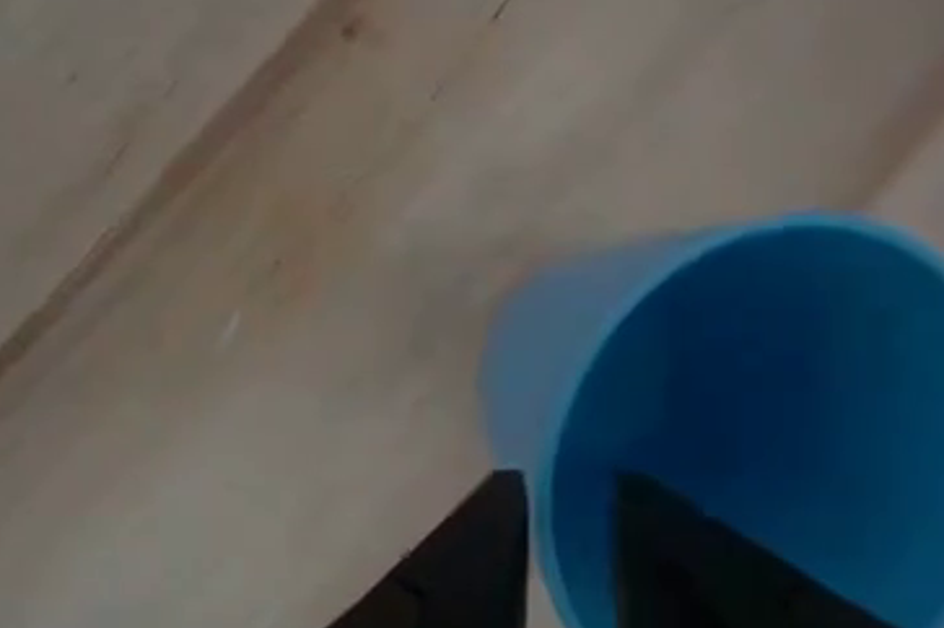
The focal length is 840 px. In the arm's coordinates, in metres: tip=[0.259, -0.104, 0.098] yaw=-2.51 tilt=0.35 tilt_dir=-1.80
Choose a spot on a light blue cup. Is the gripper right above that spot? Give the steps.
Light blue cup: pixel (870, 416)
Spot straight below the gripper: (423, 390)
Gap right in the image ≈ 0.071 m
Gap up in the image ≈ 0.004 m
Image right, in the arm's axes = (cos(yaw), sin(yaw)) = (cos(-2.51), sin(-2.51)) = (-0.807, -0.590)
Image up, in the arm's axes = (-sin(yaw), cos(yaw)) = (0.590, -0.807)
Move = gap right * image right + gap up * image up = 0.071 * (-0.807, -0.590) + 0.004 * (0.590, -0.807) = (-0.055, -0.045) m
Goal = tip + move = (0.259, -0.104) + (-0.055, -0.045) = (0.204, -0.149) m
Length of the move = sqrt((-0.055)^2 + (-0.045)^2) = 0.071 m
Lined up (within 0.02 m)? 0.071 >= 0.02, so no
